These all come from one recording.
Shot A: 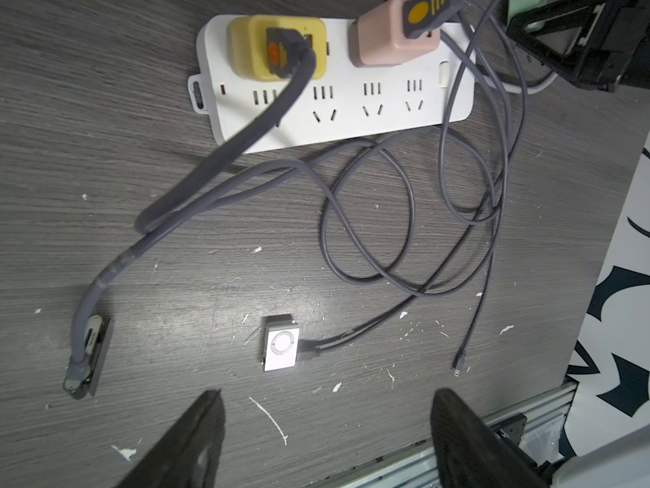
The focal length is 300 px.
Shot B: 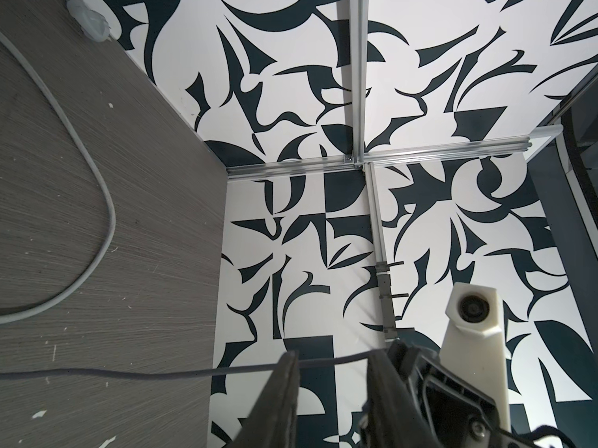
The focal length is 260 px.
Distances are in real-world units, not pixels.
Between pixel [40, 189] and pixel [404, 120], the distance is 28.0 inches.
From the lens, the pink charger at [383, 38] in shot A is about 7.0 inches away.
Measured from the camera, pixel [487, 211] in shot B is 28.1 inches away.
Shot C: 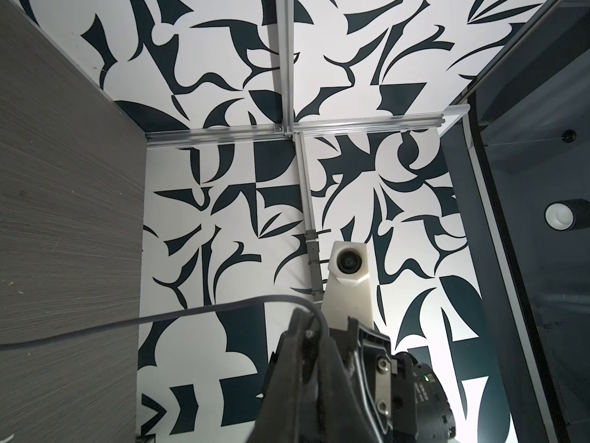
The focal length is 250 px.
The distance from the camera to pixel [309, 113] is 29.3 inches.
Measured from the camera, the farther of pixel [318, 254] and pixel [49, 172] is pixel [318, 254].
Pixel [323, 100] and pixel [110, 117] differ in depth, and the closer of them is pixel [110, 117].
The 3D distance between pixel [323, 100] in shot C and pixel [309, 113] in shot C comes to 2.6 inches.
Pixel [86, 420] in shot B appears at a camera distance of 14.9 inches.
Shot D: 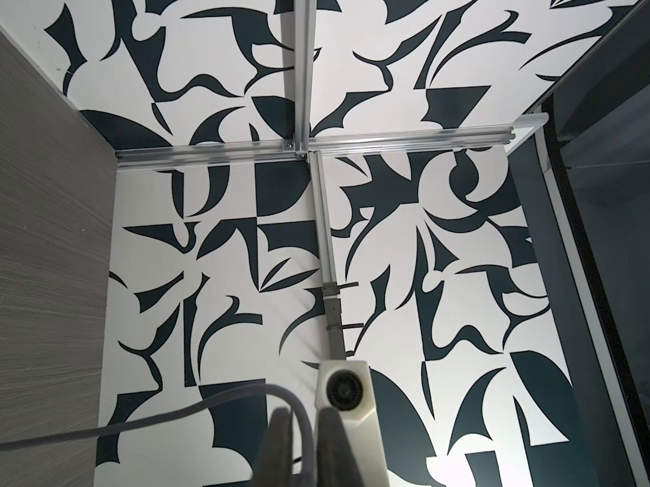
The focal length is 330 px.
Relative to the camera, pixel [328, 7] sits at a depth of 19.4 inches.
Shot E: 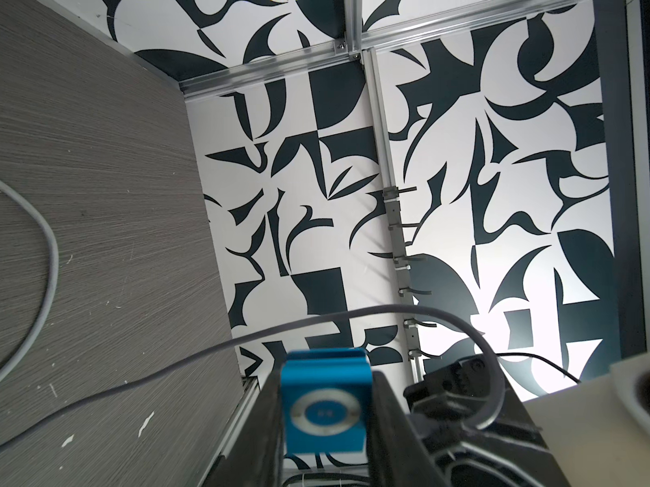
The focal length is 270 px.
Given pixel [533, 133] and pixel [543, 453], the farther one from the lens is pixel [533, 133].
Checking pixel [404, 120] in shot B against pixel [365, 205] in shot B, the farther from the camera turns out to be pixel [365, 205] in shot B.
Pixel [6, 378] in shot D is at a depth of 15.0 inches.
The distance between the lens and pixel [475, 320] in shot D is 29.6 inches.
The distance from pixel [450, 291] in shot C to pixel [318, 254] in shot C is 15.8 inches.
